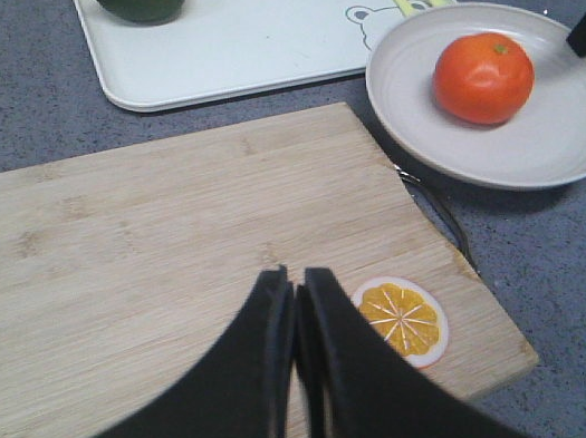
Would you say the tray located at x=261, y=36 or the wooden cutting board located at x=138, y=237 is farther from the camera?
tray
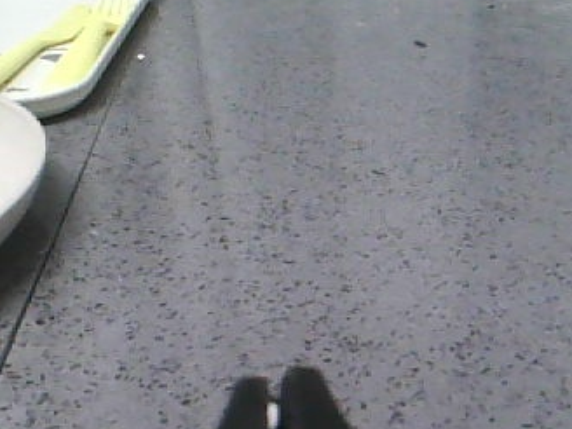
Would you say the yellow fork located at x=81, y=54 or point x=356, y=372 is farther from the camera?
yellow fork located at x=81, y=54
